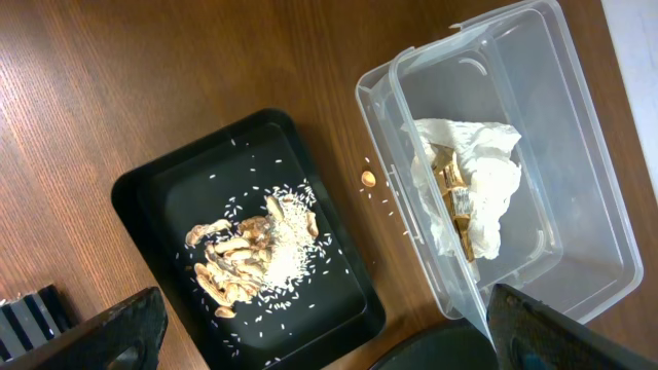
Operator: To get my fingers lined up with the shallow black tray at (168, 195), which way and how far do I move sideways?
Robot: Left 17.2cm
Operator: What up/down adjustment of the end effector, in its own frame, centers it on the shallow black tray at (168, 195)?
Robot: Down 9.2cm
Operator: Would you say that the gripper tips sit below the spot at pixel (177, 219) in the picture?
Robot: Yes
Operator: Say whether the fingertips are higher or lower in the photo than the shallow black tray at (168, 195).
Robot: Lower
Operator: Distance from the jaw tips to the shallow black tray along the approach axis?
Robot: 24.1cm
